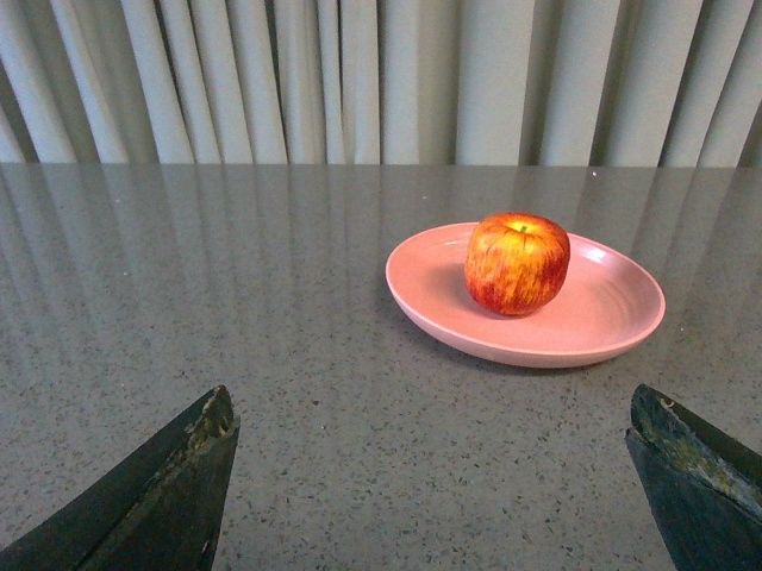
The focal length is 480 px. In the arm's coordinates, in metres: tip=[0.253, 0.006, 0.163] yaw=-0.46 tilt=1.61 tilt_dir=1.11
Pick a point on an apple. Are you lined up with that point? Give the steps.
Apple: pixel (517, 263)
Where the gripper would land if it went straight down: below the picture
Offset right in the picture ≈ 0.080 m
Offset up in the picture ≈ 0.197 m
Picture right, in the arm's axes = (cos(yaw), sin(yaw)) = (cos(-0.46), sin(-0.46)) = (0.896, -0.444)
Picture up, in the arm's axes = (-sin(yaw), cos(yaw)) = (0.444, 0.896)
Move = offset right · picture right + offset up · picture up = 0.080 · (0.896, -0.444) + 0.197 · (0.444, 0.896) = (0.159, 0.141) m
Target = tip + move = (0.253, 0.006) + (0.159, 0.141) = (0.412, 0.147) m
Length of the move = √(0.159² + 0.141²) = 0.213 m
Lined up (within 0.02 m)? 0.213 ≥ 0.02, so no
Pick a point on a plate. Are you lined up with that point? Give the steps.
Plate: pixel (614, 305)
Where the gripper would land if it went straight down: below the picture
Offset right in the picture ≈ 0.166 m
Offset up in the picture ≈ 0.224 m
Picture right, in the arm's axes = (cos(yaw), sin(yaw)) = (cos(-0.46), sin(-0.46)) = (0.896, -0.444)
Picture up, in the arm's axes = (-sin(yaw), cos(yaw)) = (0.444, 0.896)
Move = offset right · picture right + offset up · picture up = 0.166 · (0.896, -0.444) + 0.224 · (0.444, 0.896) = (0.248, 0.127) m
Target = tip + move = (0.253, 0.006) + (0.248, 0.127) = (0.501, 0.133) m
Length of the move = √(0.248² + 0.127²) = 0.279 m
Lined up (within 0.02 m)? 0.279 ≥ 0.02, so no
